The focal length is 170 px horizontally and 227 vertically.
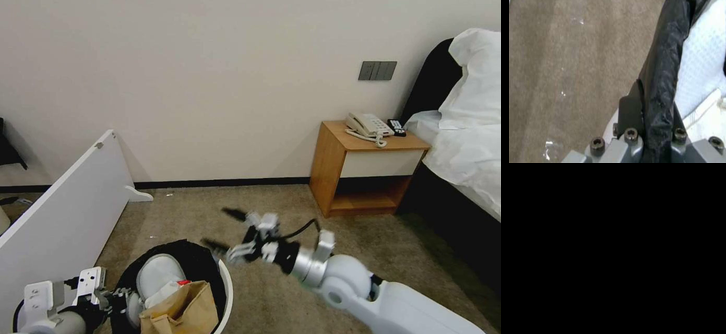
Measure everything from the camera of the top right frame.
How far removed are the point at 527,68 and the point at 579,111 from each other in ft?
0.623

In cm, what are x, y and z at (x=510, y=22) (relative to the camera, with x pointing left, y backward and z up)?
(35.0, -58.4, 14.5)

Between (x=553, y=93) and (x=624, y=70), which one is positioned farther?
(x=624, y=70)

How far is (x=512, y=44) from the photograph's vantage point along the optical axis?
0.559 m

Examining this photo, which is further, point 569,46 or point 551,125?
point 569,46

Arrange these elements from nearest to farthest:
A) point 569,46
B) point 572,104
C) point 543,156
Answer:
point 543,156, point 572,104, point 569,46

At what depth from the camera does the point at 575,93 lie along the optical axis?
53.3 centimetres

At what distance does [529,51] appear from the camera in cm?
55.9

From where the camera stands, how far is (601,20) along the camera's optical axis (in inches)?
24.99

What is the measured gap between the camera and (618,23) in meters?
0.642

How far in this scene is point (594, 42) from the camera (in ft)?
1.969

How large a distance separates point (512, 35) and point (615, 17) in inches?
13.64

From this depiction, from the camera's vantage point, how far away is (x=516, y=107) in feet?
1.635

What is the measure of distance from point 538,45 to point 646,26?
387mm

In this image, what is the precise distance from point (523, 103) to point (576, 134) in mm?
167

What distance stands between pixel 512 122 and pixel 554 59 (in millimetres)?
184

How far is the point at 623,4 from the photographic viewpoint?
2.210 feet

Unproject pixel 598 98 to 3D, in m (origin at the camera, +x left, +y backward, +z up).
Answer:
(0.059, -0.539, -0.041)

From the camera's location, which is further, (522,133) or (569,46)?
(569,46)

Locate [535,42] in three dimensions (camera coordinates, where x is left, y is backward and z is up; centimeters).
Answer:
(26.6, -57.2, 9.4)

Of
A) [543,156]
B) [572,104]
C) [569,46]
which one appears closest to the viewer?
[543,156]

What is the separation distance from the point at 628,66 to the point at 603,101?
13.6cm

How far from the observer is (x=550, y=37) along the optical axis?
0.585 metres
